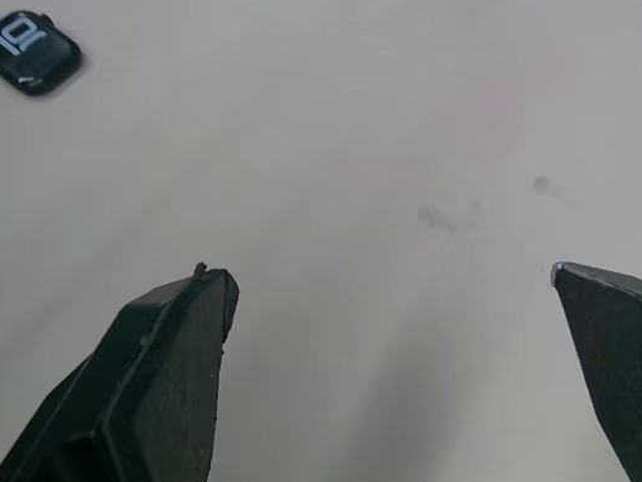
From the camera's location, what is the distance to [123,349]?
64 millimetres

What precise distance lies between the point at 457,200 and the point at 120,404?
0.159 metres

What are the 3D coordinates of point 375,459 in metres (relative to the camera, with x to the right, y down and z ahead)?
(0.016, 0.065, 0.144)

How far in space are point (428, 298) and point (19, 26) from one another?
22.2 centimetres

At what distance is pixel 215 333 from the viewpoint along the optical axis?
0.091 metres

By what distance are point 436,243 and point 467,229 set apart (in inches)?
0.55

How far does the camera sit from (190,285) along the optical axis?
3.32 inches

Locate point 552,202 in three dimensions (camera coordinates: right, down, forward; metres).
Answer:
(0.093, -0.015, 0.191)

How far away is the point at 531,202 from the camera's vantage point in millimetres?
191

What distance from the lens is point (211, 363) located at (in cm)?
8.7

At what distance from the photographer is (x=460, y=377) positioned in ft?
0.507

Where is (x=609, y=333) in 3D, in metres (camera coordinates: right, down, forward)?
(0.048, 0.015, 0.078)

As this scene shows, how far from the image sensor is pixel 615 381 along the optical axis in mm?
77

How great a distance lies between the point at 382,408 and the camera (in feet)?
0.501

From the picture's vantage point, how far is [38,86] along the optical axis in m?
0.214

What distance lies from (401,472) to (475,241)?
86mm
